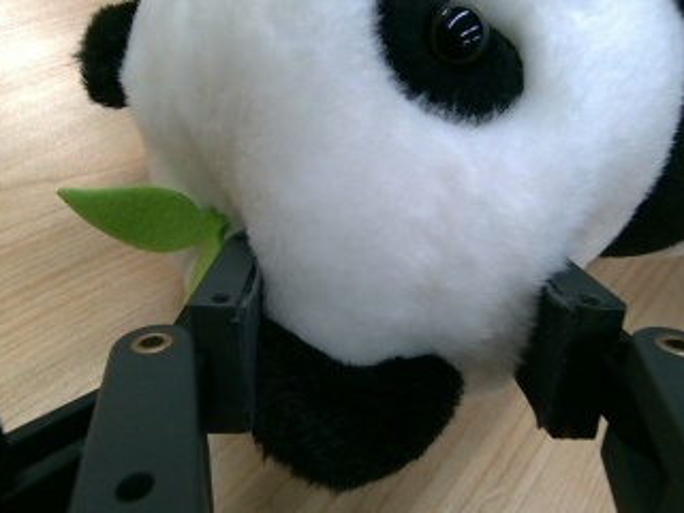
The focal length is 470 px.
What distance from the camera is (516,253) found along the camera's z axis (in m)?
0.076

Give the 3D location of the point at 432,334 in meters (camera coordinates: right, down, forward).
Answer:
(0.016, 0.014, 0.082)

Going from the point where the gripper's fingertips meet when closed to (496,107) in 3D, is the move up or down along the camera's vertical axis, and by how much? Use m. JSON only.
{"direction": "up", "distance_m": 0.025}

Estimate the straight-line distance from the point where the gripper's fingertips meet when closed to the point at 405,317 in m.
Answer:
0.032

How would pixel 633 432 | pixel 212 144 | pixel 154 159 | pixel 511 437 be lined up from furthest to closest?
pixel 511 437 > pixel 154 159 > pixel 212 144 > pixel 633 432

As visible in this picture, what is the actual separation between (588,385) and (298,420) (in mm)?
48

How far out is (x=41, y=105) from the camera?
16.6cm

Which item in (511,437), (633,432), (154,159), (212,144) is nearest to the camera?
(633,432)

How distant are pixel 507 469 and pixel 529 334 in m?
0.068

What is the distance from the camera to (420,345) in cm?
8.4

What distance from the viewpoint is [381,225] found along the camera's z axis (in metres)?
0.074

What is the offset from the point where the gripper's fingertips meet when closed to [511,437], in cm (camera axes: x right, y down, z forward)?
(4.2, 5.1, 2.5)

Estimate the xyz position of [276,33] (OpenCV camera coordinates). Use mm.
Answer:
(-11, -37, 77)

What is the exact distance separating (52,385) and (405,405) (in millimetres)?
92

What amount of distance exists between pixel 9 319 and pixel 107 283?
26 mm

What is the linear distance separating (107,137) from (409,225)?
0.136 m

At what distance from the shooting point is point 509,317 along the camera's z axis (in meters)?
0.081

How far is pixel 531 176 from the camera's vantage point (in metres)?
0.072

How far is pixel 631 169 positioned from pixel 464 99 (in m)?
0.033

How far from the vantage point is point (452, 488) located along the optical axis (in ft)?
0.410

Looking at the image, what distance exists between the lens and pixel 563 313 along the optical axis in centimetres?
7.3

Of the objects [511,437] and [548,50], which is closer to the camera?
[548,50]

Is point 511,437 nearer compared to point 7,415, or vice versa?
point 7,415

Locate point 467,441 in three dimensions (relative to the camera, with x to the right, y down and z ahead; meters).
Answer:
(0.036, 0.053, 0.133)

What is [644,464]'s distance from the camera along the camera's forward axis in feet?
0.206

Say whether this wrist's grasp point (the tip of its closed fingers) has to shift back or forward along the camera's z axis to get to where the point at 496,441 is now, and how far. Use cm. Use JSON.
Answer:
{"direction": "forward", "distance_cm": 2.3}

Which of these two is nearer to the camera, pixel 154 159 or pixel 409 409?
pixel 409 409
